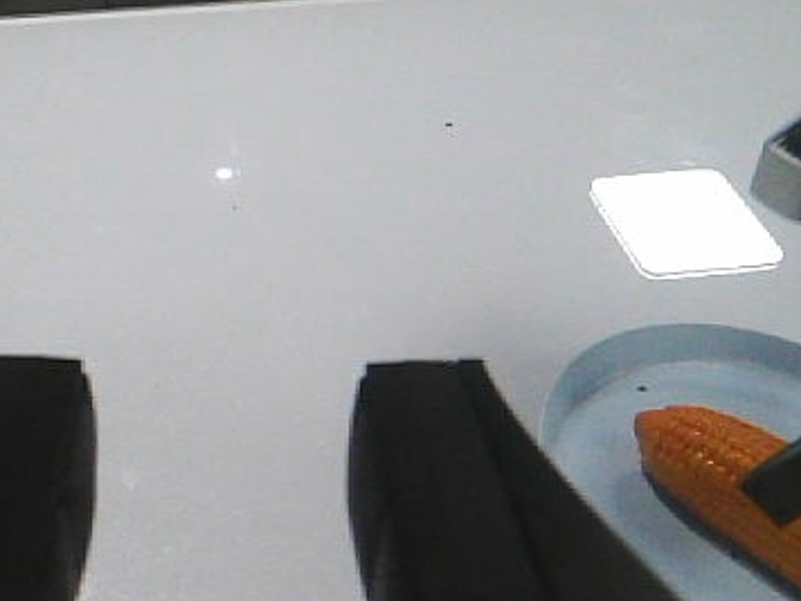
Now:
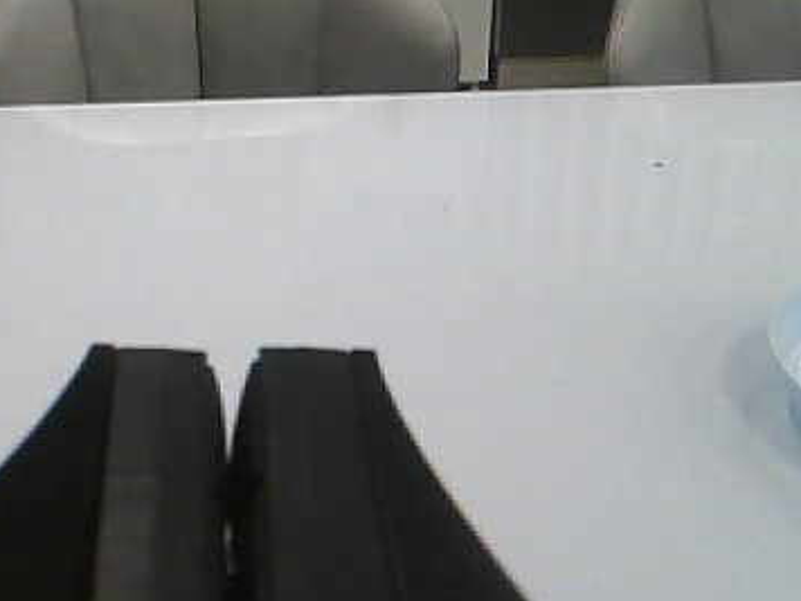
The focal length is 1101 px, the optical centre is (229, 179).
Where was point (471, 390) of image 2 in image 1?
[258, 512]
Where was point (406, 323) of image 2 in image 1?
[194, 405]
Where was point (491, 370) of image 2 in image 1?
[278, 477]
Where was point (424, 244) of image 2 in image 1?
[214, 269]
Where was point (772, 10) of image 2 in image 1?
out of view
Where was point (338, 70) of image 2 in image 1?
out of view
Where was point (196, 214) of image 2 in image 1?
out of view
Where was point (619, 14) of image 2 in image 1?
out of view
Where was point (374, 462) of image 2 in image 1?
on the gripper
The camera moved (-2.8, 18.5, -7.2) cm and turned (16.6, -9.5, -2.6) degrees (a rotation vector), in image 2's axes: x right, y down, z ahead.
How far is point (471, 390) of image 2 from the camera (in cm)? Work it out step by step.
In image 1: (258, 512)
Lens distortion: small
With the camera's turn undone = (258, 512) rotated by (-16.6, 9.5, 2.6) degrees = (437, 923)
Disparity in y = 923 - 390 = 533 px
Pixels from centre = 923 - 179 = 744 px
Depth = (focal length * move down - pixels from centre * move ahead) / disparity = (1101 * 18.5 - 744 * (-7.2)) / 533 = (20368.5 - (-5356.8)) / 533 = 25725.3 / 533 = 48.3 cm
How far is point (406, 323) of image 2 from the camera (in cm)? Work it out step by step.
In image 1: (194, 405)
Lens distortion: small
With the camera's turn undone = (194, 405) rotated by (-16.6, 9.5, 2.6) degrees = (366, 776)
Disparity in y = 776 - 323 = 453 px
Pixels from centre = 776 - 179 = 597 px
Depth = (focal length * move down - pixels from centre * move ahead) / disparity = (1101 * 18.5 - 597 * (-7.2)) / 453 = (20368.5 - (-4298.4)) / 453 = 24666.9 / 453 = 54.5 cm
